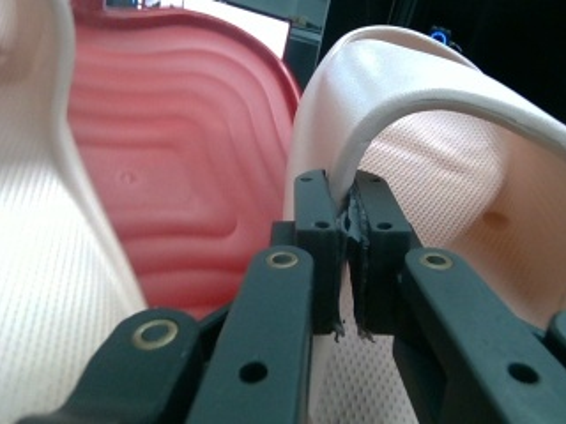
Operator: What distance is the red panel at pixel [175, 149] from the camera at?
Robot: 22.4 centimeters
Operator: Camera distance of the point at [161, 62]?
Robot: 25.6 centimeters
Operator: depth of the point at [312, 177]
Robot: 10.5 centimeters
